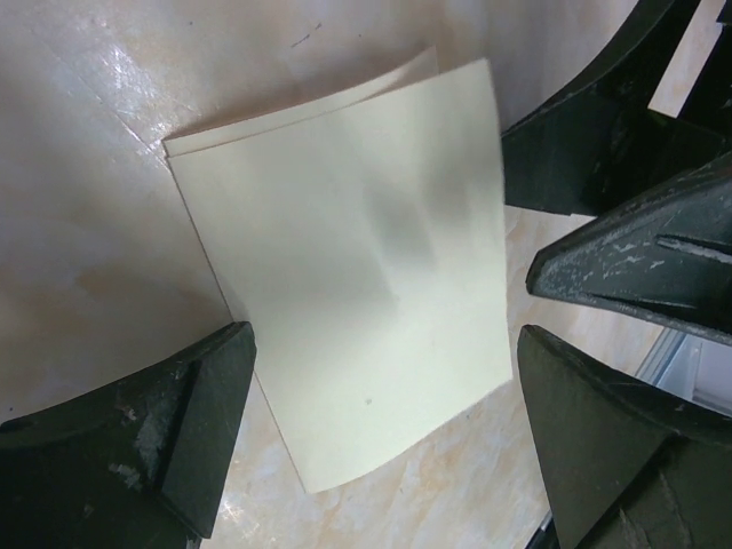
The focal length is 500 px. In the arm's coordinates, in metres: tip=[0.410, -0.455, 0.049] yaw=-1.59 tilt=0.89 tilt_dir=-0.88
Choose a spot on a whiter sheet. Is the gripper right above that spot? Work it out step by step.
Whiter sheet: pixel (345, 205)
Where the gripper would land: (321, 310)
Offset right in the image ≈ 0.008 m
Offset up in the image ≈ 0.036 m
Image right, in the arm's axes = (cos(yaw), sin(yaw)) = (cos(-1.59), sin(-1.59)) = (-0.019, -1.000)
Image up, in the arm's axes = (-sin(yaw), cos(yaw)) = (1.000, -0.019)
Move = offset right * image right + offset up * image up = 0.008 * (-0.019, -1.000) + 0.036 * (1.000, -0.019) = (0.036, -0.009) m
New position = tip + move = (0.410, -0.455) + (0.036, -0.009) = (0.446, -0.464) m
Length of the move = sqrt(0.036^2 + (-0.009)^2) = 0.037 m
Lined up (within 0.02 m)? 0.037 >= 0.02, so no
